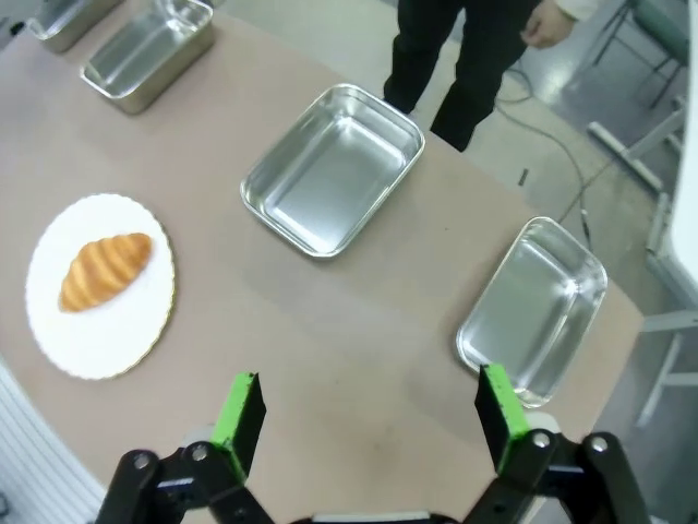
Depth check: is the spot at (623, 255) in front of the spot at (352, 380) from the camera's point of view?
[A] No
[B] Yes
[A]
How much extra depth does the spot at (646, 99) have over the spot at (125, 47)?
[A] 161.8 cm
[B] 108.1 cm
[B]
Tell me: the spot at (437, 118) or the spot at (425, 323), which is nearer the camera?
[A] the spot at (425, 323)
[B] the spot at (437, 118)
[A]
